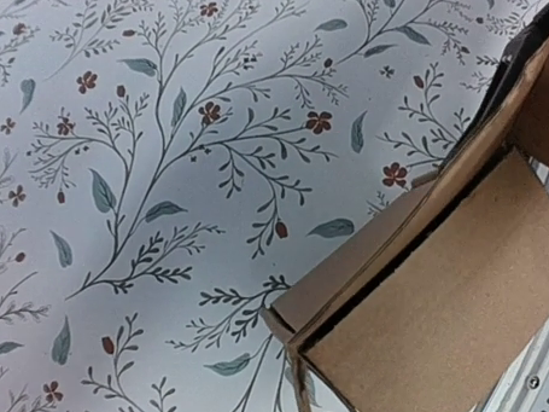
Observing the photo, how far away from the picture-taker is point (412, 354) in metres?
0.115

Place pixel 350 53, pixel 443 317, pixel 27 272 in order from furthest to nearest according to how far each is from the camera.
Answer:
pixel 350 53 → pixel 27 272 → pixel 443 317

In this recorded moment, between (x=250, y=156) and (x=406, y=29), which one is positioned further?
(x=406, y=29)

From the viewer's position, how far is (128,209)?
0.253 meters

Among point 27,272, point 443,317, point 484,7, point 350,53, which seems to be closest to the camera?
point 443,317

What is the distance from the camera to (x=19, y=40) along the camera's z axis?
27.2cm

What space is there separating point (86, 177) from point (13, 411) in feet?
0.555

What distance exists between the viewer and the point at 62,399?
0.225 meters

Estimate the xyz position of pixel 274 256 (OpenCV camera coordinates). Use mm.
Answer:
(0, 31, 254)

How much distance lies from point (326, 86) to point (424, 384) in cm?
21.8

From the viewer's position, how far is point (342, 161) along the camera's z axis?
0.270 metres

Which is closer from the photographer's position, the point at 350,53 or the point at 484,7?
the point at 350,53

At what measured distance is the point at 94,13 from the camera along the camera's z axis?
280 mm

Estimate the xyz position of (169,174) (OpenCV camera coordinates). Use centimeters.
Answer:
(-6.8, -2.0, 26.0)

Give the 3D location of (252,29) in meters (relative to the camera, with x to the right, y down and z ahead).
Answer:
(-0.018, -0.130, 0.286)

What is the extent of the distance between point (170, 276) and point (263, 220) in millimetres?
68

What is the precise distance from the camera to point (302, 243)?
257 millimetres

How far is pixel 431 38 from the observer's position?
0.979 ft

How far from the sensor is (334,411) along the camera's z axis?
236 millimetres

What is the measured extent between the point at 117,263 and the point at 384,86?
8.68 inches

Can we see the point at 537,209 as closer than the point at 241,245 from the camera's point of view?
Yes

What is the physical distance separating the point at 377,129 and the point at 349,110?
24mm

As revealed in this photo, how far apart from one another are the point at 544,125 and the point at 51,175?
278 mm
